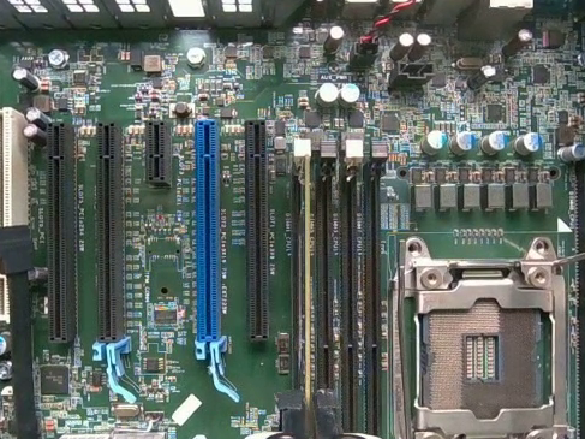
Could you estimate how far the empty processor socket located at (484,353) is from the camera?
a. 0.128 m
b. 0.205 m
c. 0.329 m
b. 0.205 m
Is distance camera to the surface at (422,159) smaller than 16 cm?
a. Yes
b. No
b. No
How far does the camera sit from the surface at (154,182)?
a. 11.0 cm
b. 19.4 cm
b. 19.4 cm
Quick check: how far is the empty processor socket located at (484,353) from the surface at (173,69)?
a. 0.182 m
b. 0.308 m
a. 0.182 m
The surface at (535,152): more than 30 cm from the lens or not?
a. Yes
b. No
b. No
